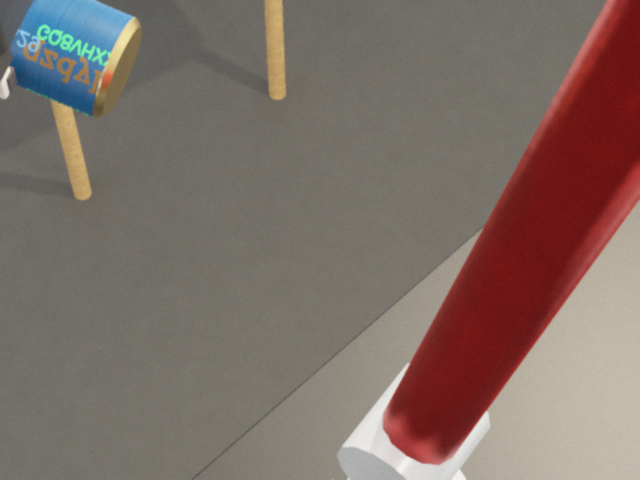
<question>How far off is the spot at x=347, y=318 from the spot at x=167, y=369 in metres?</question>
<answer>0.29 m</answer>
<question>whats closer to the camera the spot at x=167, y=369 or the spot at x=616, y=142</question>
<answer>the spot at x=616, y=142</answer>
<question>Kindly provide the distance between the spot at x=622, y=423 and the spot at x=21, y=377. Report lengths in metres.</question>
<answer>1.24 m</answer>
